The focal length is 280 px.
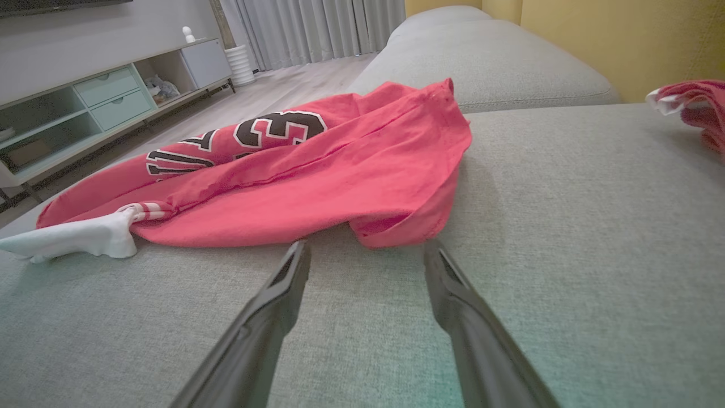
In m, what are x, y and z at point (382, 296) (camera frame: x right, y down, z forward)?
(0.010, 0.038, 0.150)

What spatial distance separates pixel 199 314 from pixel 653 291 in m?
0.239

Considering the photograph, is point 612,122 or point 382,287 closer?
point 382,287

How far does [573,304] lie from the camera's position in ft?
0.422

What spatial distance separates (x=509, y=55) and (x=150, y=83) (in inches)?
104.21

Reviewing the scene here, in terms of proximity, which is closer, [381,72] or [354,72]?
[381,72]

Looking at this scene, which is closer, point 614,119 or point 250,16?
point 614,119

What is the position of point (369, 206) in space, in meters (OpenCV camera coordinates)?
(0.003, -0.011, 0.152)

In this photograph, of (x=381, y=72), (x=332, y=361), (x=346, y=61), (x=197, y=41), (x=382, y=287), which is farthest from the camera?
(x=346, y=61)

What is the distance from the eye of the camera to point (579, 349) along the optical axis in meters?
0.115

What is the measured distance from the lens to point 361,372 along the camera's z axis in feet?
0.410

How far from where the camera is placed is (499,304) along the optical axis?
0.443 feet

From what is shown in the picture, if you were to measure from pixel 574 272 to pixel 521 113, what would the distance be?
25.4cm

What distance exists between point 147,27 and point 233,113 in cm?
108.4

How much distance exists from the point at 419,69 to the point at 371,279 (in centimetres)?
59.3

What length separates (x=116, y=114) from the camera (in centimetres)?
171.9

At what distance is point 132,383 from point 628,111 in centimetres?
46.7

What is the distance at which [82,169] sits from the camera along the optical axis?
66.59 inches

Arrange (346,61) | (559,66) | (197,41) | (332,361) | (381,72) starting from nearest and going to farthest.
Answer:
(332,361), (559,66), (381,72), (197,41), (346,61)

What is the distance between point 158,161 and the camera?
248 mm

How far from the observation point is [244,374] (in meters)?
0.061

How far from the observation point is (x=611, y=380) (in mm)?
105

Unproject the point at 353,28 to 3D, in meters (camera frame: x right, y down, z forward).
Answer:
(-0.104, -2.236, 3.114)
